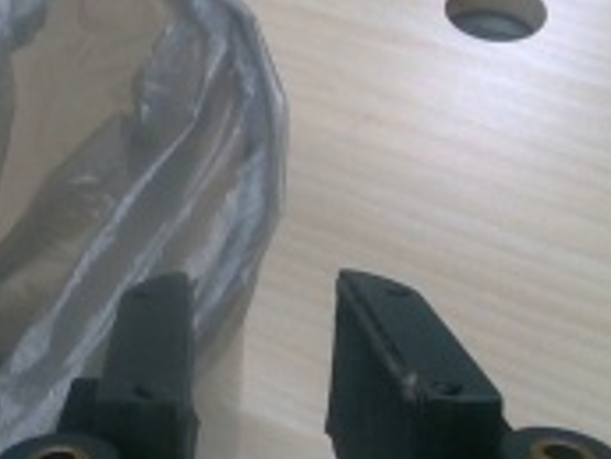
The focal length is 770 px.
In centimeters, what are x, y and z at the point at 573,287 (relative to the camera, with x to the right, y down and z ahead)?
(10.2, 2.3, 31.5)

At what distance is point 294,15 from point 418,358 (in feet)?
1.175

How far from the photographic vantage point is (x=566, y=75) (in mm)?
390

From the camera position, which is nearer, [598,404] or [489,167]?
[598,404]

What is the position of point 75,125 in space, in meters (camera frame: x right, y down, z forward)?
(-0.054, -0.024, 0.175)

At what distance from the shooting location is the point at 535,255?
324 mm

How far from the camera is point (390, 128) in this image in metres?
0.366

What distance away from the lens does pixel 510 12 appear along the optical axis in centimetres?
43.0

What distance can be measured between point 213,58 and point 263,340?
166 millimetres

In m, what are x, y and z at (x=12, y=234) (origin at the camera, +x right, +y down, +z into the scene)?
(-0.073, 0.001, 0.184)

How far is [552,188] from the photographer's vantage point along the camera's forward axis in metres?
0.346

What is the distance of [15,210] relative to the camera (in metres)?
0.183

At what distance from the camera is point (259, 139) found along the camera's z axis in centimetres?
13.3

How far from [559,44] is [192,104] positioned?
30.0cm

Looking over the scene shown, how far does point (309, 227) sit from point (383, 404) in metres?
0.247

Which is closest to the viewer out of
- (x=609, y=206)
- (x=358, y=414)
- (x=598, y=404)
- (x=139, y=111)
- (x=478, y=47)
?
(x=358, y=414)

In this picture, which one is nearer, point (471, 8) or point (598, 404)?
point (598, 404)

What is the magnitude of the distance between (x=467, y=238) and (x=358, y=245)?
0.045 meters

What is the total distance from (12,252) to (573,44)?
313 millimetres

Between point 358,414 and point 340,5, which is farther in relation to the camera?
point 340,5

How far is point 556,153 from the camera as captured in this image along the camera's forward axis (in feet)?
1.176

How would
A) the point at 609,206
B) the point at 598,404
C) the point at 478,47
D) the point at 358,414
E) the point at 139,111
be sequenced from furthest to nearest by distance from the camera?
the point at 478,47 → the point at 609,206 → the point at 598,404 → the point at 139,111 → the point at 358,414

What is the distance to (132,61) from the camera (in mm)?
168
